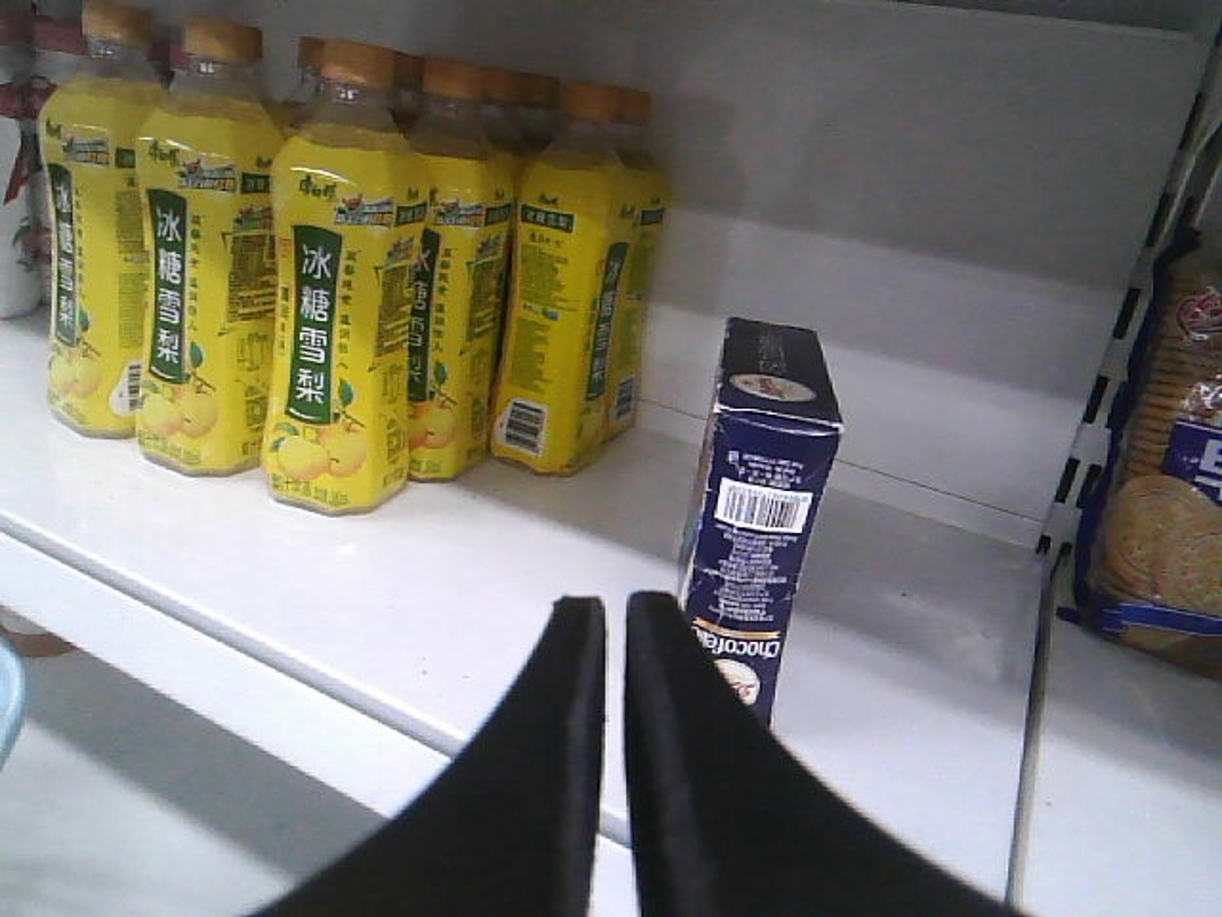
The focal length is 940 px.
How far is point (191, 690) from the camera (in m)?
0.367
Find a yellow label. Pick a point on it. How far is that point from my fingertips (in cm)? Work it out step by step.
Where the fingertips would meet: at (611, 666), depth ≈ 12.0 cm
Yellow label: at (201, 161), depth ≈ 42.2 cm
Forward = object depth - fingertip depth = 42.2 - 12.0 = 30.2 cm
Right of the fingertips ≈ -18.2 cm
Down from the fingertips ≈ -15.1 cm
Straight-line distance = √(forward² + right² + down²) = √(30.2² + (-18.2)² + (-15.1)²) = 38.4 cm
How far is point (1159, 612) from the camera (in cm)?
43.2
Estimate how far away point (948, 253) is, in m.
0.530
